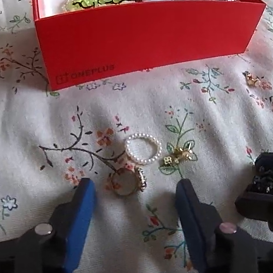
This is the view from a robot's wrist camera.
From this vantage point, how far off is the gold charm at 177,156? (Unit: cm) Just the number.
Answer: 13.2
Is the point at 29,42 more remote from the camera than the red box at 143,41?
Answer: yes
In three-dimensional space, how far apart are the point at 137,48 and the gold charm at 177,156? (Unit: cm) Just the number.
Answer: 7.5
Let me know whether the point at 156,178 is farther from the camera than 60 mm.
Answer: yes
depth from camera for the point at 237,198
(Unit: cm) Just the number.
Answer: 11.8
